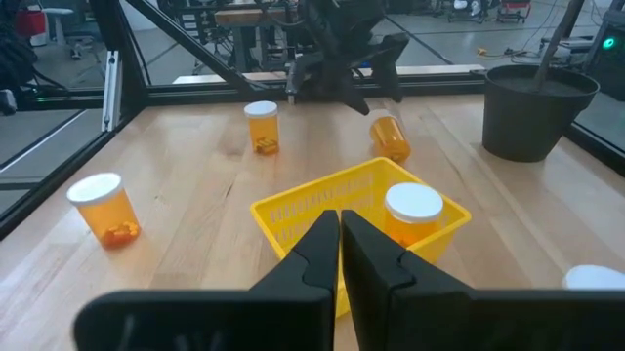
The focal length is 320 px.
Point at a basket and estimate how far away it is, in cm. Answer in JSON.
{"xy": [353, 189], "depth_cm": 32.8}
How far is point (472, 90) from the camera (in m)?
0.627
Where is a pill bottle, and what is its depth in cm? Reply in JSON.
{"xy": [96, 194], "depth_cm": 29.0}
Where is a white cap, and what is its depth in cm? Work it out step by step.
Location: (413, 201)
Edge pixels: (385, 202), (442, 202)
Apparent size = 442 - 385 = 57 px
True size ≈ 4.6 cm
Depth = focal length × true size / apparent size = 320 × 4.6 / 57 = 25.8 cm
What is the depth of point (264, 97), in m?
0.633
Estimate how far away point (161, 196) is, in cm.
39.2
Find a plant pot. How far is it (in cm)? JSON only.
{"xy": [530, 116], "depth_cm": 37.4}
